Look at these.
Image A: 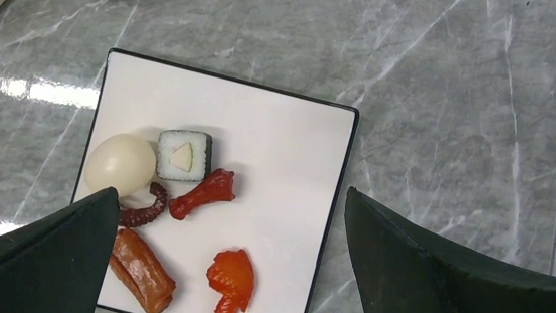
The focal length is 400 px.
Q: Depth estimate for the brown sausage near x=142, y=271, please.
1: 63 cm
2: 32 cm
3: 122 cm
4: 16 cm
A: 2: 32 cm
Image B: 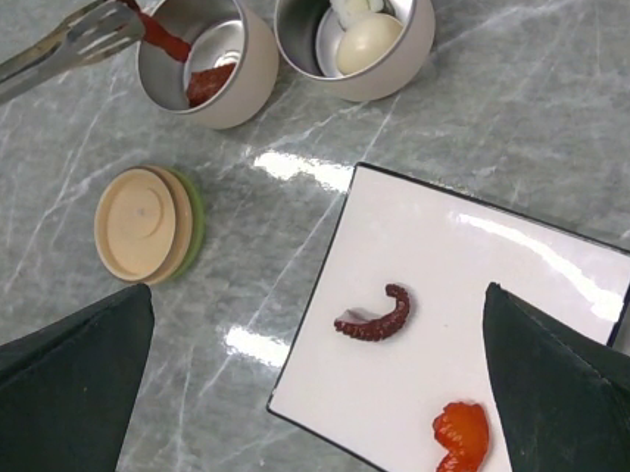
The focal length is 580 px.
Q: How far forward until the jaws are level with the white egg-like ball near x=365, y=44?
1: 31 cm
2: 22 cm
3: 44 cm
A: 1: 31 cm
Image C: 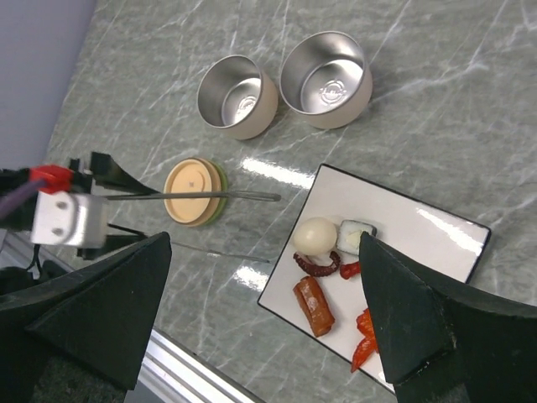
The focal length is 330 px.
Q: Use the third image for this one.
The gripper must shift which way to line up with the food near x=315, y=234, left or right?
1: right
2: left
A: 1: right
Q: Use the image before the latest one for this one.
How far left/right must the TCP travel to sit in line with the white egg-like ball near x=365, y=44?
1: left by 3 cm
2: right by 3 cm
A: 2: right by 3 cm
